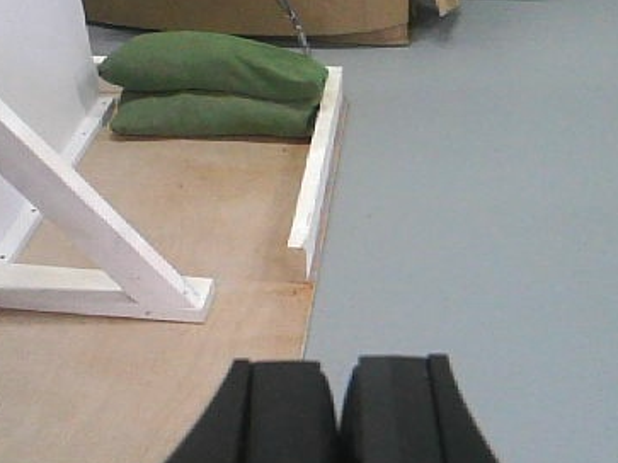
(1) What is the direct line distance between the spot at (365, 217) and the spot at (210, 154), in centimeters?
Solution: 38.9
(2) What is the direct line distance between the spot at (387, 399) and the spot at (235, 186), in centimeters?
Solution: 161.3
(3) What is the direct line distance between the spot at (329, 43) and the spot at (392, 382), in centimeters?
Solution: 219.3
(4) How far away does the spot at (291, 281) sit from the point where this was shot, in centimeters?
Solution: 148.7
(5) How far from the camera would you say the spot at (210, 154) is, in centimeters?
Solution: 182.1
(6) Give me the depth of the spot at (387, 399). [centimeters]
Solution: 12.2
